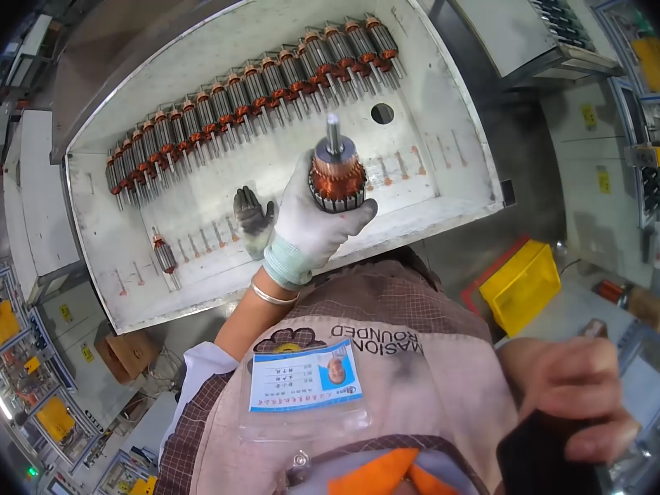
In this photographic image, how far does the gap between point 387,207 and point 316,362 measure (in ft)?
1.970

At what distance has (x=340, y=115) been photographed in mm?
671

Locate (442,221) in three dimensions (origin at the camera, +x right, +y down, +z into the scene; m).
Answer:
(0.197, -0.046, 0.414)

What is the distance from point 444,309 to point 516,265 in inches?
57.83

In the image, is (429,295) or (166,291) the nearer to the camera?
(429,295)

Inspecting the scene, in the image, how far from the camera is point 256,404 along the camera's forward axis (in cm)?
16.2

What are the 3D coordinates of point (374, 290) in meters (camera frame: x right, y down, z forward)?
(0.055, 0.053, 0.308)

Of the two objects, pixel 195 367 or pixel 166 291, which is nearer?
pixel 195 367

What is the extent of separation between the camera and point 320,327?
0.227 m

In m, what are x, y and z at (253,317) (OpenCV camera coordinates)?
(-0.083, 0.076, 0.261)

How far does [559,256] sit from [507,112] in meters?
1.194

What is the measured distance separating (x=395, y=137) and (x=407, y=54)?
0.260 m

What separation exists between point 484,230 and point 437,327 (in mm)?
1320

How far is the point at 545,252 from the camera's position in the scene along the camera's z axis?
120.1 cm

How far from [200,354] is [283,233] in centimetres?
18.6

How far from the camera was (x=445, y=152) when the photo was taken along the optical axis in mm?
551

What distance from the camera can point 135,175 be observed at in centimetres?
61.5

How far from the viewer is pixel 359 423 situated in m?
0.138

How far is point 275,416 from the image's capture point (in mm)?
151

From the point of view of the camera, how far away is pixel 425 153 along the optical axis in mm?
676
